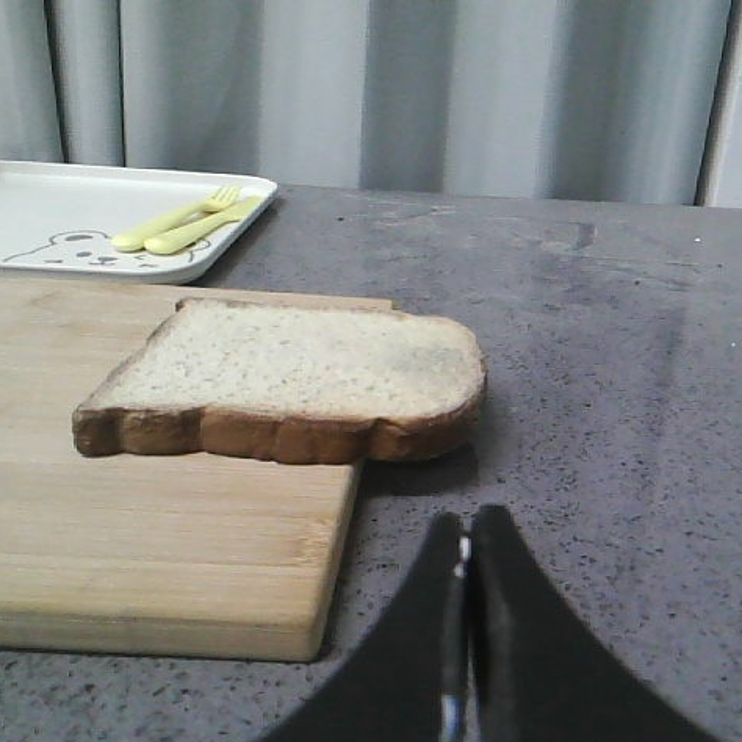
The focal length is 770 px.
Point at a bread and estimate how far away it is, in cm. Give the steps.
Pixel: (288, 381)
Edge pixels: (110, 372), (484, 387)
Size in the image = √((484 - 110)² + (387 - 372)²) = 374 px
Real size ≈ 13.8 cm
Distance = focal length · real size / size in the image = 770 · 13.8 / 374 = 28.4 cm
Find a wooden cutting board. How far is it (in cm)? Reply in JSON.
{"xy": [141, 534], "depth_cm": 22.9}
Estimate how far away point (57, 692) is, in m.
0.197
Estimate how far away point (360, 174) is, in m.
0.752
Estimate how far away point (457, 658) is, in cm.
7.5
